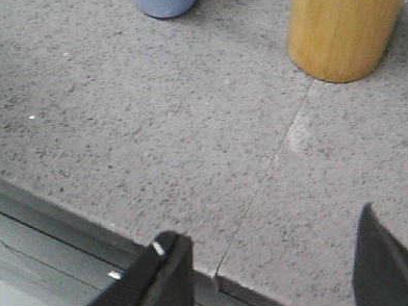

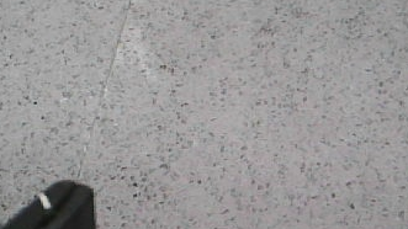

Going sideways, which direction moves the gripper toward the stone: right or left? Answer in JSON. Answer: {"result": "left"}
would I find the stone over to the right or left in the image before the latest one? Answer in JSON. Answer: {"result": "right"}
